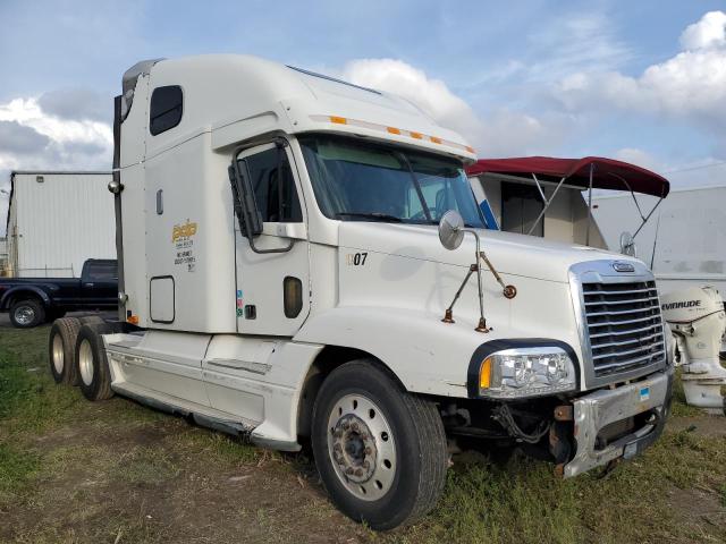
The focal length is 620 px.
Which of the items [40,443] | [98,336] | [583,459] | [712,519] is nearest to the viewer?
[583,459]

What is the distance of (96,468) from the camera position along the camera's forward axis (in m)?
4.92

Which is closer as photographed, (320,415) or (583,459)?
(583,459)

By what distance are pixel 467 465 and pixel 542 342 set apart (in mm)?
1692

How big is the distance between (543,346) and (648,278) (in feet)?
4.41

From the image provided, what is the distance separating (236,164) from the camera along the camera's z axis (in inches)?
189

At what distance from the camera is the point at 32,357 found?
10.8 metres

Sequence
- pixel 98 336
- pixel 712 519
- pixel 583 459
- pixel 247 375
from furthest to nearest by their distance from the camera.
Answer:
1. pixel 98 336
2. pixel 247 375
3. pixel 712 519
4. pixel 583 459

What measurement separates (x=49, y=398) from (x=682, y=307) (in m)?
7.10

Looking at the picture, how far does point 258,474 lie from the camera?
4719mm

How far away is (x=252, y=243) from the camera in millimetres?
4711

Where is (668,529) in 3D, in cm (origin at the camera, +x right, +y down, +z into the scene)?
(184, 155, 375)

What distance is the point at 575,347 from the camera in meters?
3.32

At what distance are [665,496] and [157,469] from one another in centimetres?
371

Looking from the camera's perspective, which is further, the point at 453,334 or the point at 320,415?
the point at 320,415

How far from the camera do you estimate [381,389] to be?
3.59 metres

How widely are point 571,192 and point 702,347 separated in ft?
15.7

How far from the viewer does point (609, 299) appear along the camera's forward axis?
11.9ft

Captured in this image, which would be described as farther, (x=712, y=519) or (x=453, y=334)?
(x=712, y=519)

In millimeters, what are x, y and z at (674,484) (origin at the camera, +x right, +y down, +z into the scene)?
(2237, 1528, 4484)

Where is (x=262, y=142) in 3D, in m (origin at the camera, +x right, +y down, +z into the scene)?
(-0.77, -0.99, 4.77)

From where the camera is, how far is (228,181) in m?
5.21

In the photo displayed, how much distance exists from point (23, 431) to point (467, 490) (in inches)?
172
